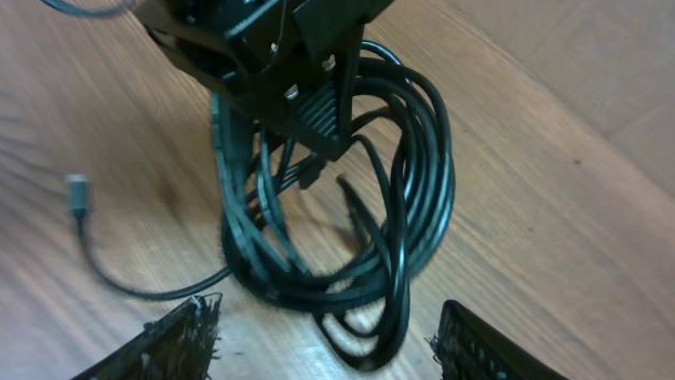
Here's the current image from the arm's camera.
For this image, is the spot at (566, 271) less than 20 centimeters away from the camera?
no
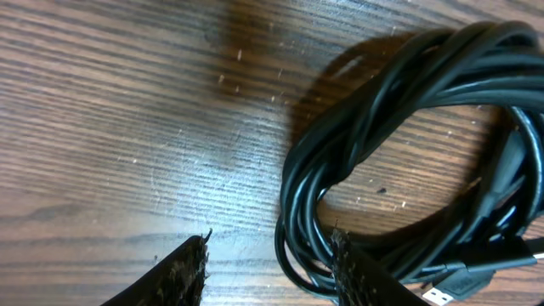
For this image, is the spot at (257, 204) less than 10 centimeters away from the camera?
no
